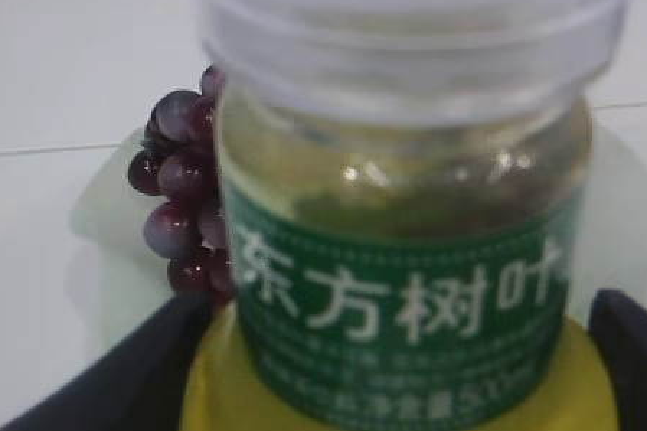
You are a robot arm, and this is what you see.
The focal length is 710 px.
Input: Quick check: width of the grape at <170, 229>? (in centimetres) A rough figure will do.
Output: 2 centimetres
